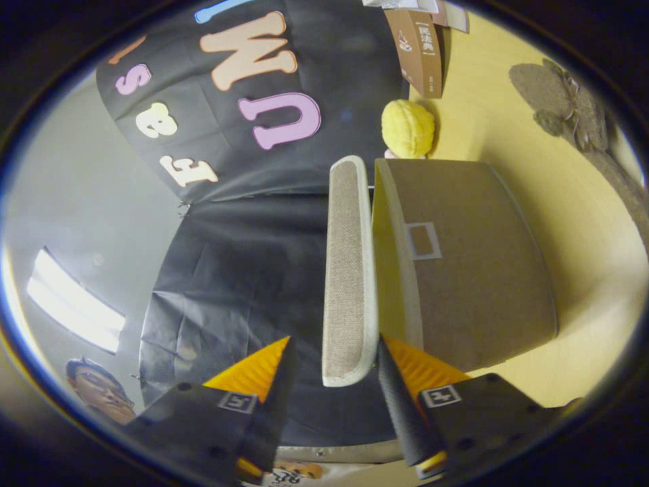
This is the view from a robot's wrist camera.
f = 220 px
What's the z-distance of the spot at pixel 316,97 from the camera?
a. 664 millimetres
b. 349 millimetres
a.

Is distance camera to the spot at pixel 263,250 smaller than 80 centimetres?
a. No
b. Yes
a.

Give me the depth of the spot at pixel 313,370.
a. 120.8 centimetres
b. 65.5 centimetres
b.

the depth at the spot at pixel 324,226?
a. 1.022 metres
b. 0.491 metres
a.

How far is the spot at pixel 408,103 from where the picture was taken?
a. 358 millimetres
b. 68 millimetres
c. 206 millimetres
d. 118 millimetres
a.

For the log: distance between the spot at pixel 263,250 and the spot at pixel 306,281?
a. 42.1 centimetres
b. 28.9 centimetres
b.

